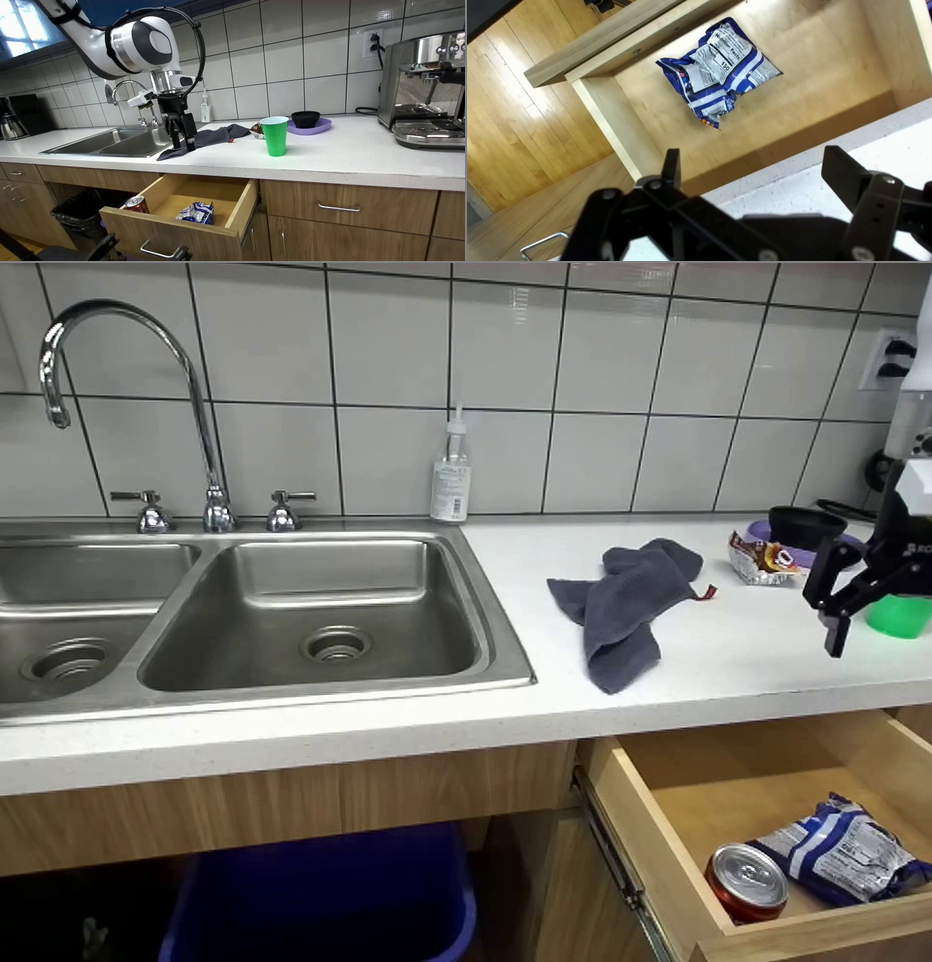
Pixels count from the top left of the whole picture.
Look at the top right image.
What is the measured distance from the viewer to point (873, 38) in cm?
34.6

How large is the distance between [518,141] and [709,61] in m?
1.356

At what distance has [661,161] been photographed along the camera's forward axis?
1.360 feet

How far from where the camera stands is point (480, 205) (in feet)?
4.735

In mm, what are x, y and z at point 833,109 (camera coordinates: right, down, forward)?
(187, -30, 378)

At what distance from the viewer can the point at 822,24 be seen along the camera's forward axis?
347mm

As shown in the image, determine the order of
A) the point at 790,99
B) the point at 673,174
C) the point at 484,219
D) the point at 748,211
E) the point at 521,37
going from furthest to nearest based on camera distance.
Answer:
the point at 484,219 > the point at 521,37 > the point at 790,99 > the point at 748,211 > the point at 673,174

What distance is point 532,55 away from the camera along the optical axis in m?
1.181

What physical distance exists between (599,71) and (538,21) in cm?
105.5

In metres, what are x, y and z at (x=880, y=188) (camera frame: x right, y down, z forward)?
(0.075, 0.024, 0.111)

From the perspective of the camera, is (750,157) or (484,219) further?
(484,219)

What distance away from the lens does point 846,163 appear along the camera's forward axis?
135 millimetres

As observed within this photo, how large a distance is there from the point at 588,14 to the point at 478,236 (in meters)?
0.952

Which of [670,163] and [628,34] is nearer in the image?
[670,163]

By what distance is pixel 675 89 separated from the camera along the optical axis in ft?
1.182

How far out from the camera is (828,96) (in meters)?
0.374

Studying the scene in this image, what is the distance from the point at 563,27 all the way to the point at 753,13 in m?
1.053
